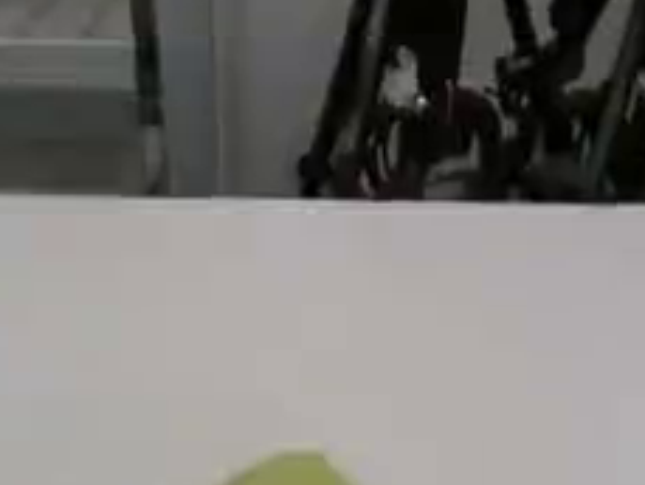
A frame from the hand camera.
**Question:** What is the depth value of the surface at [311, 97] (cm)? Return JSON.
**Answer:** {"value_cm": 139.9}

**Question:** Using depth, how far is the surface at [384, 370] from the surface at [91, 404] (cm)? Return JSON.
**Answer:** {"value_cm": 8.9}

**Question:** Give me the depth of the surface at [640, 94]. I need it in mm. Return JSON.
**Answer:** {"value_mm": 1051}

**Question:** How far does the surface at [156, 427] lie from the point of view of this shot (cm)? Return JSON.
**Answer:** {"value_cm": 26.1}

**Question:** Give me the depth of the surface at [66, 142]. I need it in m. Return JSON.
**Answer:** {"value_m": 1.207}

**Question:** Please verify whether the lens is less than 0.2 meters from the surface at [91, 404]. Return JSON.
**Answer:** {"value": false}

